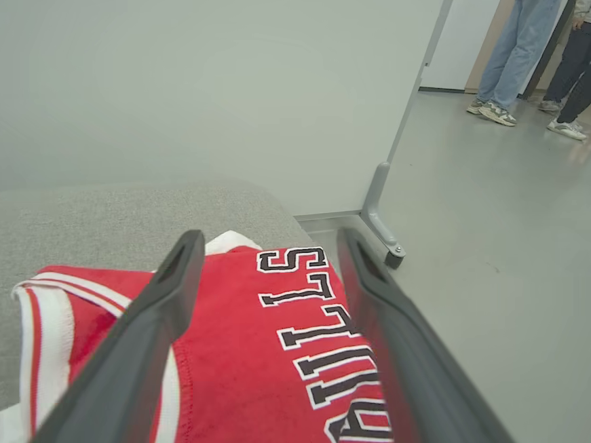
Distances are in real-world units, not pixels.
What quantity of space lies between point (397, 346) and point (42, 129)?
728mm

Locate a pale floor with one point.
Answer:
(536, 274)

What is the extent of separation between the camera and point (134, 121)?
63.2 cm

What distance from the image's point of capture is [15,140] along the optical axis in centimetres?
55.8

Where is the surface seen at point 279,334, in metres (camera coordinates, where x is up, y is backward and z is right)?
(-0.069, -0.206, -0.010)

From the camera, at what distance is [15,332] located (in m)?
0.21

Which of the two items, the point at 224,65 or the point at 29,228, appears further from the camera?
the point at 224,65

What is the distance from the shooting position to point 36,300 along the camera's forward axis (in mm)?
157

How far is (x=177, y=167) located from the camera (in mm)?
731

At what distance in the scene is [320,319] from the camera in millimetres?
222

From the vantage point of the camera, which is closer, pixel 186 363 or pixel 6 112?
pixel 186 363

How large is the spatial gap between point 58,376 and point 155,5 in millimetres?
608

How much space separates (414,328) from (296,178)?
827 millimetres

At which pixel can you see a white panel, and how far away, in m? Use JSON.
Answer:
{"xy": [163, 70], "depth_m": 0.604}

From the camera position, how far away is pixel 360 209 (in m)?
1.07

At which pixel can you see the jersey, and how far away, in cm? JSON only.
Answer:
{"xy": [244, 349], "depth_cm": 19.1}

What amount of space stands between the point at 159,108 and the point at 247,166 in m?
0.25

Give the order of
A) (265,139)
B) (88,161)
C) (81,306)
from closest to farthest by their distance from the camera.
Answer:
(81,306)
(88,161)
(265,139)

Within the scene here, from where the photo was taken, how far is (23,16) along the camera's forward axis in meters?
0.47

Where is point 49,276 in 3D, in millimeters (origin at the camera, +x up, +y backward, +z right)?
(-32, -176, -140)
